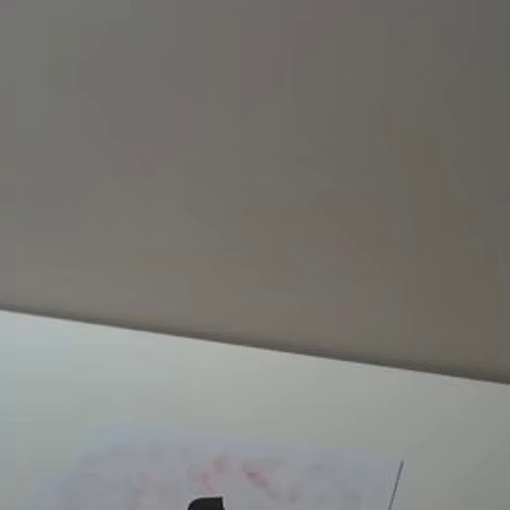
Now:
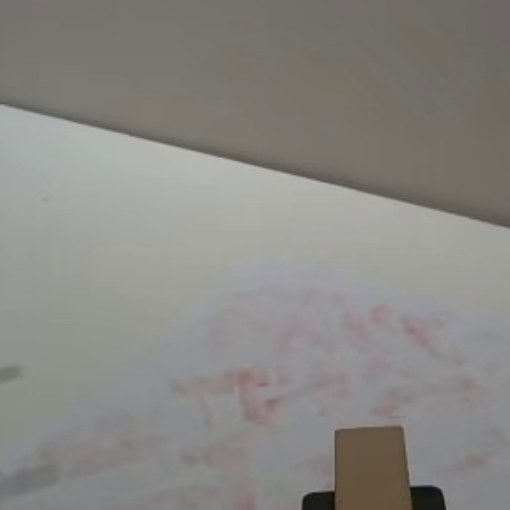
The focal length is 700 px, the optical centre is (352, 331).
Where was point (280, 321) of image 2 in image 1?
[129, 480]
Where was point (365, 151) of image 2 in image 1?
[200, 307]
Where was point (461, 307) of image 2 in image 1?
[293, 445]
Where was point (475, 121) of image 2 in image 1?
[293, 276]
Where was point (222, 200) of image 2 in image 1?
[68, 365]
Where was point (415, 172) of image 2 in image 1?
[247, 322]
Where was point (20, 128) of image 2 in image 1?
out of view
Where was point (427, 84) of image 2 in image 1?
[248, 248]
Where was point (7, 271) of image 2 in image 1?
out of view
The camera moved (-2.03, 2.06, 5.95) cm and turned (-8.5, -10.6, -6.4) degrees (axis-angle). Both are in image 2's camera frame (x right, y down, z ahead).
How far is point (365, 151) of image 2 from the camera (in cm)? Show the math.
Same point in image 1: (200, 307)
Lens distortion: small
Without the rotation = (200, 307) rotated by (8.5, 10.6, 6.4) degrees = (340, 194)
Disparity in y = 194 - 151 = 43 px
Pixels from centre = 194 - 331 = -137 px
Depth = (focal length · move down - pixels from centre · move ahead) / disparity = (700 · 2.06 - (-137) · 5.95) / 43 = (1442 - (-815.15)) / 43 = 2257.15 / 43 = 52.5 cm
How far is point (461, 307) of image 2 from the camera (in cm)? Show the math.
Same point in image 1: (293, 445)
Lens distortion: small
Without the rotation = (293, 445) rotated by (8.5, 10.6, 6.4) degrees = (416, 340)
Disparity in x = 416 - 461 = -45 px
Pixels from centre = 416 - 352 = 64 px
Depth = (focal length · move right - pixels from centre · move ahead) / disparity = (700 · (-2.03) - 64 · 5.95) / (-45) = (-1421 - 380.8) / (-45) = -1801.8 / (-45) = 40.0 cm
